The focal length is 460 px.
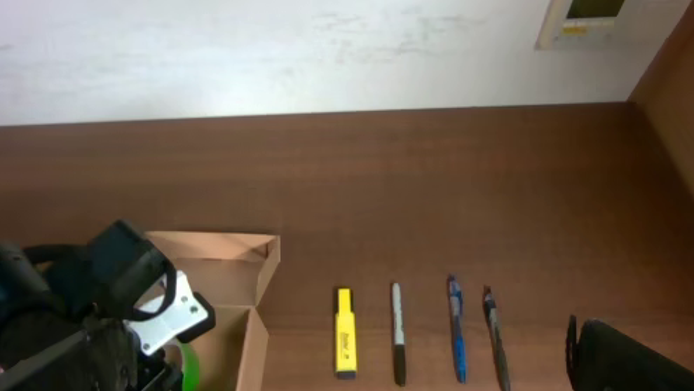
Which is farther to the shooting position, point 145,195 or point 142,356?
point 145,195

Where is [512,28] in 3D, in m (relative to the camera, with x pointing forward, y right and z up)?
(0.713, 0.266, 0.268)

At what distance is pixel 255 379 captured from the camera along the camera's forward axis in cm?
55.2

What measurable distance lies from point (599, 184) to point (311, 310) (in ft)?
1.666

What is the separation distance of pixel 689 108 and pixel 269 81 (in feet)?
2.286

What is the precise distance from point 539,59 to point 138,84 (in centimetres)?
69.6

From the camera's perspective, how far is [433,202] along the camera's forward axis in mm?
729

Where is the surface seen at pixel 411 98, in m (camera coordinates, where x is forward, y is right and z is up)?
(0.833, 0.119, 0.179)

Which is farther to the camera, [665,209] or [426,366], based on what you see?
[665,209]

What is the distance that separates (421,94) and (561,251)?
1.172 feet

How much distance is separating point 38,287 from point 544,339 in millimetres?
565

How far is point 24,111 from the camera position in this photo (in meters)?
0.829

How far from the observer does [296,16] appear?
686 mm

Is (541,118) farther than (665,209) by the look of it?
Yes

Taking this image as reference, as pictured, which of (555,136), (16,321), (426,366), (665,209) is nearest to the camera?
(16,321)

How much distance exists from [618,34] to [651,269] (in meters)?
0.378

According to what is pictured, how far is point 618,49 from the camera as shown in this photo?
0.753m

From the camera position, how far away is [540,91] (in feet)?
2.706

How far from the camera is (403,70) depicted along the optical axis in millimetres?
777

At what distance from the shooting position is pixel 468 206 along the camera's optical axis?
2.368 feet

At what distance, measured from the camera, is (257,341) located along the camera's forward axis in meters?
0.553

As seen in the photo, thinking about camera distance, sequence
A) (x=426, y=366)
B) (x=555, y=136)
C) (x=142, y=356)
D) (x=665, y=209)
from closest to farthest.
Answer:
1. (x=142, y=356)
2. (x=426, y=366)
3. (x=665, y=209)
4. (x=555, y=136)

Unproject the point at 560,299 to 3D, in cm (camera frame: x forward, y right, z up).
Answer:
(63.0, 29.5, -14.3)
